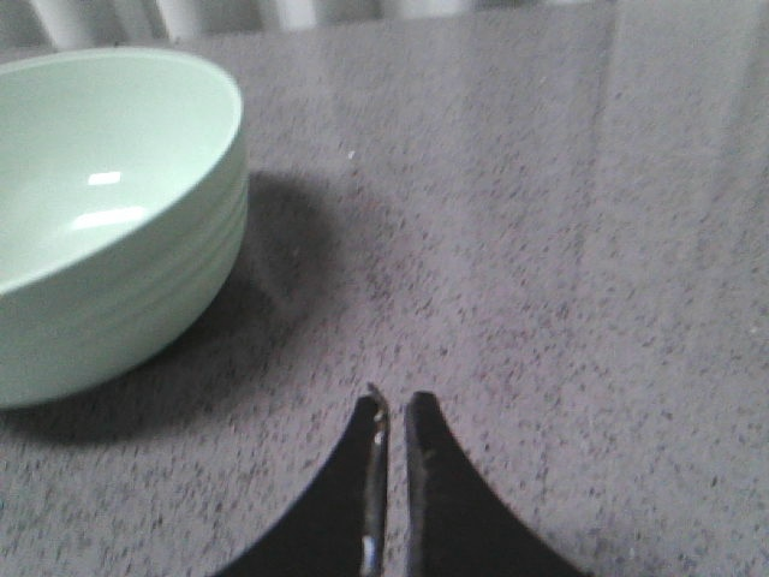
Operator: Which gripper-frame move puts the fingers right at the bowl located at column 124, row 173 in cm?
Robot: 14.5 left, 0.8 up, 23.3 forward
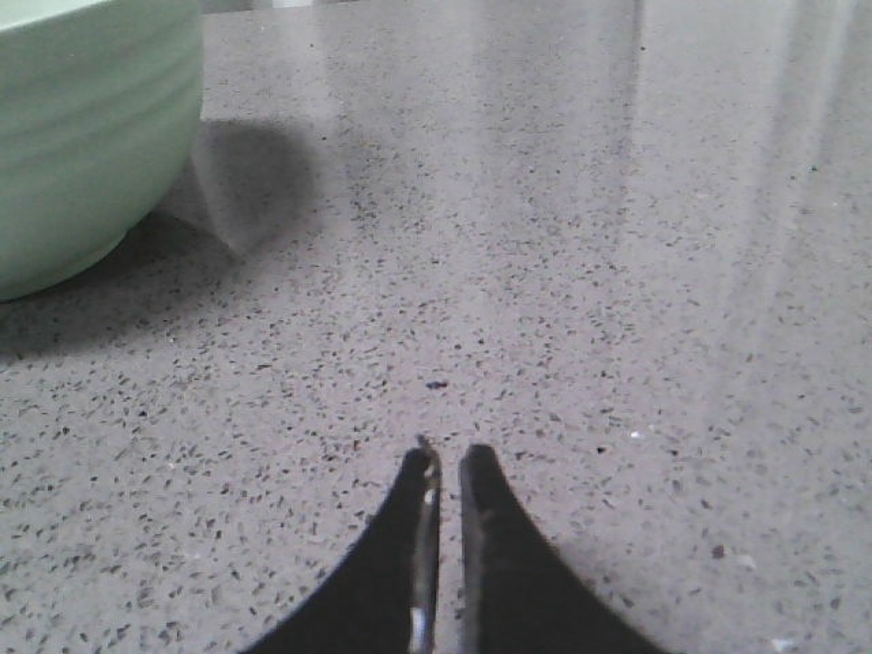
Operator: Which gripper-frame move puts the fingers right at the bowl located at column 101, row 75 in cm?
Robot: 9.6 left, 6.7 up, 10.7 forward
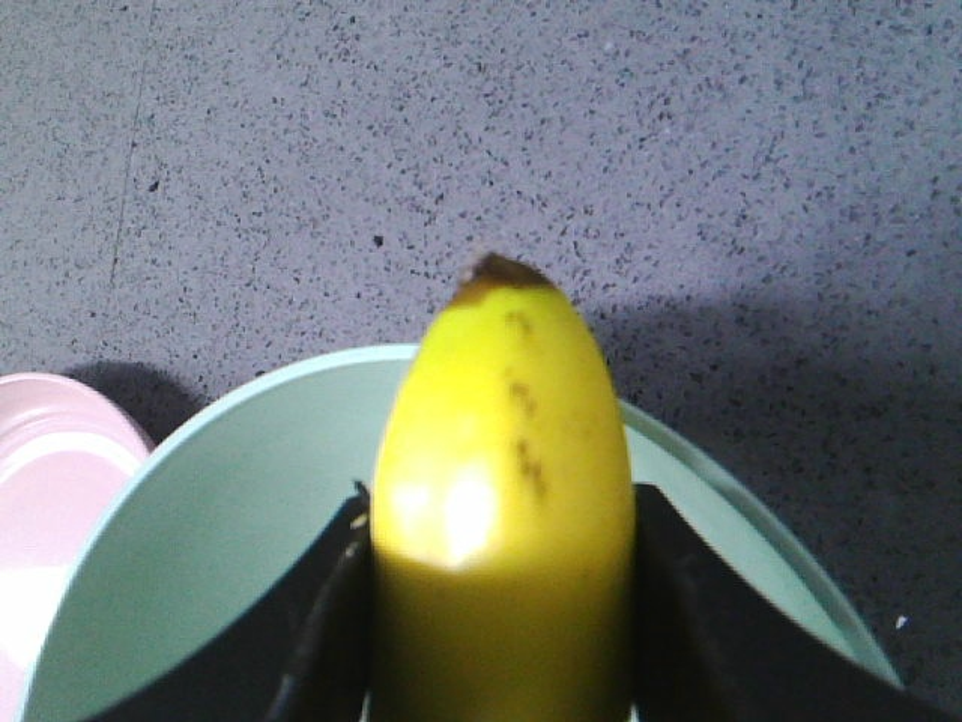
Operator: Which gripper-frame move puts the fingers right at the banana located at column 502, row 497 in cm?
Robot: 0.1 right, 2.3 up, 2.2 back
